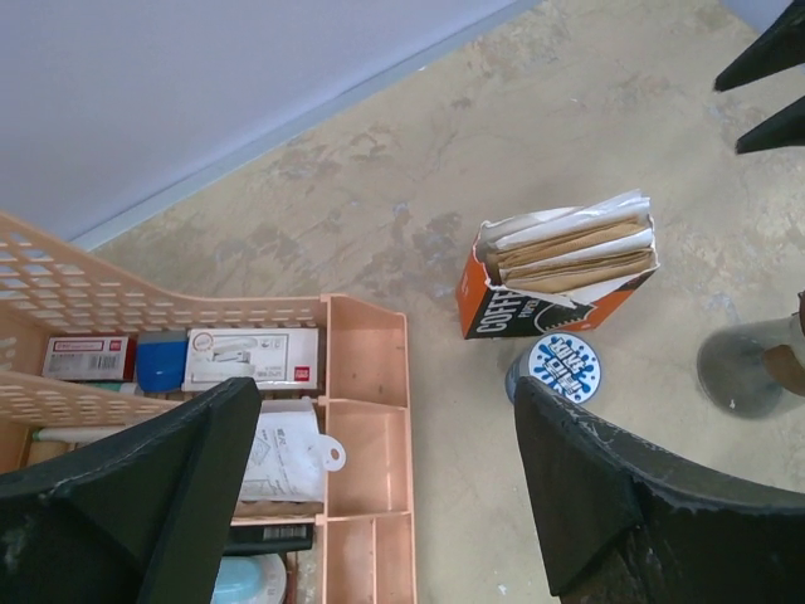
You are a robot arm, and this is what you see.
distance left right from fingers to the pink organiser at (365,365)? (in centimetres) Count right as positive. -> -3.1
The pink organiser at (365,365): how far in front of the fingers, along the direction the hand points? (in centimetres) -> 18.4
